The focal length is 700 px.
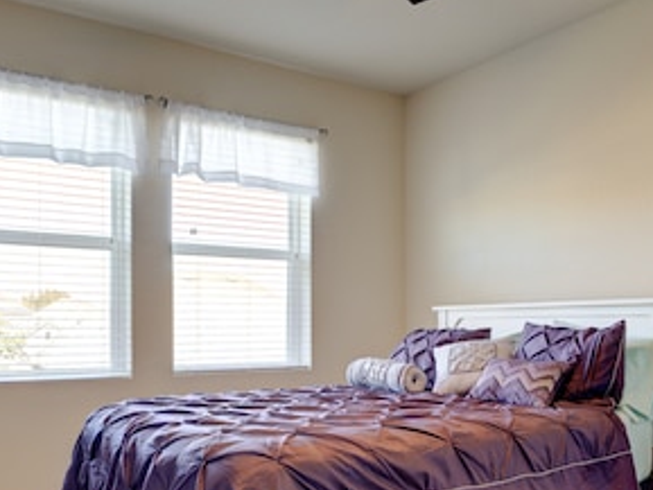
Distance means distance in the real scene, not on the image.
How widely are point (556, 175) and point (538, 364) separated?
137 centimetres

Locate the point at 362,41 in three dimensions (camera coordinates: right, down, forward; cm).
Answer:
(24, -120, 427)

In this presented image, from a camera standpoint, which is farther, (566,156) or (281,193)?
(281,193)

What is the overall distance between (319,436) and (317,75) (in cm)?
316

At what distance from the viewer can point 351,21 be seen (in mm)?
3993

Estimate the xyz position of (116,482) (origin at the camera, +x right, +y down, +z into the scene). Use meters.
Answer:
(-0.76, 0.88, 2.56)

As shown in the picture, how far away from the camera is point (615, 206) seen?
3.59m

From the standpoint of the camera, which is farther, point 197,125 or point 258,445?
point 197,125

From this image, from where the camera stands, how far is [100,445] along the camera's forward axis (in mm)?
2813

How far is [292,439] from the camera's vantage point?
2174 mm

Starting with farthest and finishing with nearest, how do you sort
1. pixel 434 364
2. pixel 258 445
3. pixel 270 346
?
1. pixel 270 346
2. pixel 434 364
3. pixel 258 445

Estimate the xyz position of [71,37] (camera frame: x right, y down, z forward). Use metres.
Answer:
(-1.35, -1.10, 4.00)

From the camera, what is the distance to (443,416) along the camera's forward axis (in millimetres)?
2657

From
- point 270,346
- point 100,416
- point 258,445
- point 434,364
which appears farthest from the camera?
point 270,346

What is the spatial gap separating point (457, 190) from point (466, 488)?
2737 mm

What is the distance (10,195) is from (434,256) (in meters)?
2.63

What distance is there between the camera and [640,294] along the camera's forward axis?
3407 millimetres

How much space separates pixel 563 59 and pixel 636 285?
1.37 m

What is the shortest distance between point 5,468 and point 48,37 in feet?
7.39

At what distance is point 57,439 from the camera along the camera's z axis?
147 inches

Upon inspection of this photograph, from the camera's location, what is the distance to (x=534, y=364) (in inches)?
120

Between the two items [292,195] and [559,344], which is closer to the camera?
[559,344]

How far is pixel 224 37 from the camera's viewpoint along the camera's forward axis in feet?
13.9
